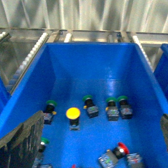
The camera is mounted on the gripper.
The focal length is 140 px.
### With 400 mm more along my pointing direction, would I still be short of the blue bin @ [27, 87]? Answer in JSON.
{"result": false}

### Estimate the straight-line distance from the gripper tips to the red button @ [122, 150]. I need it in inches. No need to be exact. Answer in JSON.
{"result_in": 13}

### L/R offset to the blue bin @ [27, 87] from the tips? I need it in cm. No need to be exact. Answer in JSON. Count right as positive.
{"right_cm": -17}

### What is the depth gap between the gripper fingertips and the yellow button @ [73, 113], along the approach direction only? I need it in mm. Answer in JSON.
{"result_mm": 262}

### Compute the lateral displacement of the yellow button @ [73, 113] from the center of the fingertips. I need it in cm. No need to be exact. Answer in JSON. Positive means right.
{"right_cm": -5}

